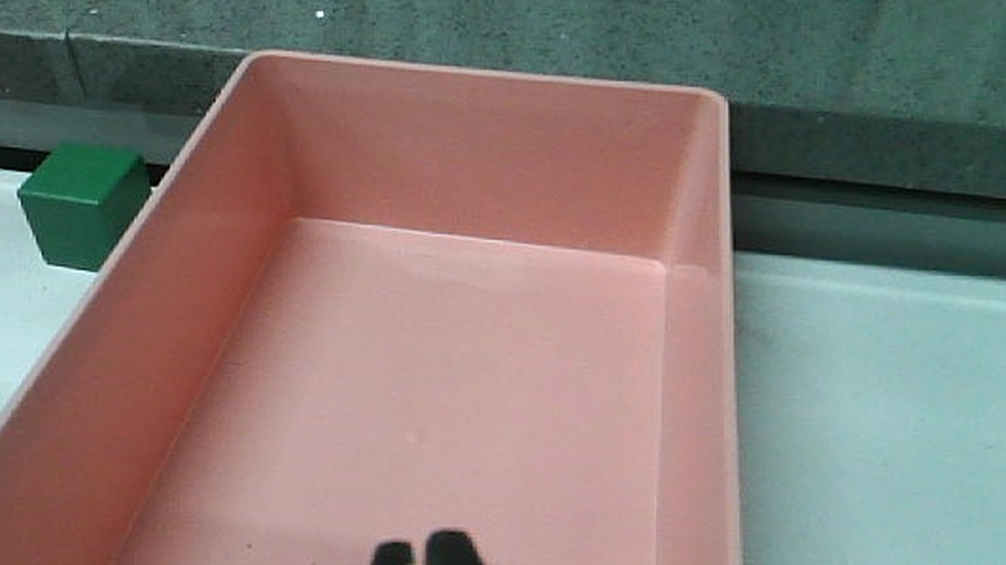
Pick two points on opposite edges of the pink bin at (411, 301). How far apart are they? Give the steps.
True size ≈ 24.1 cm
Edges: (22, 390), (734, 423)
Apparent size = √((734 − 22)² + (423 − 390)²) = 713 px
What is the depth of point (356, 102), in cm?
48.4
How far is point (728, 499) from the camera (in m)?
0.29
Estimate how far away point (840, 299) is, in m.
0.50
